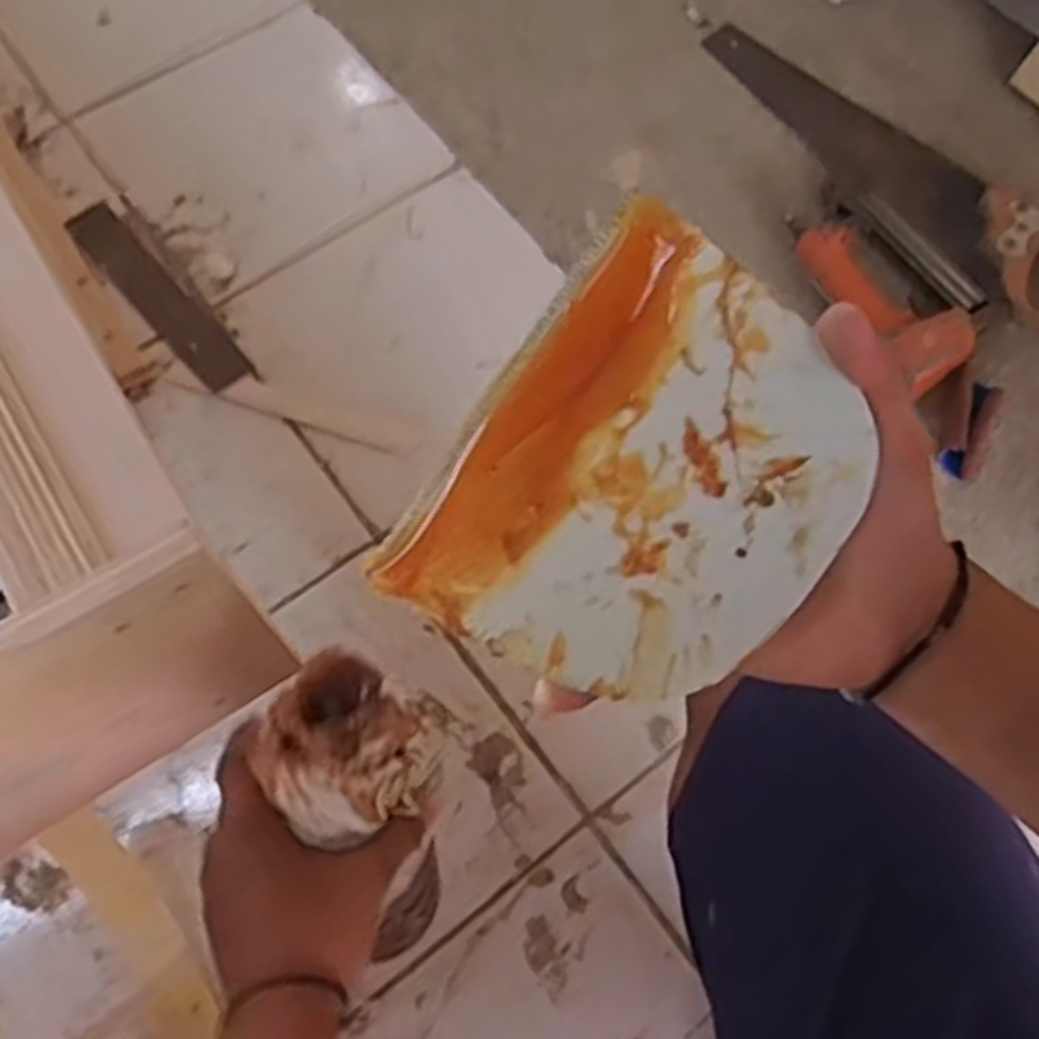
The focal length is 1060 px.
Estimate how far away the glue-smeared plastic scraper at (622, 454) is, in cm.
33.7
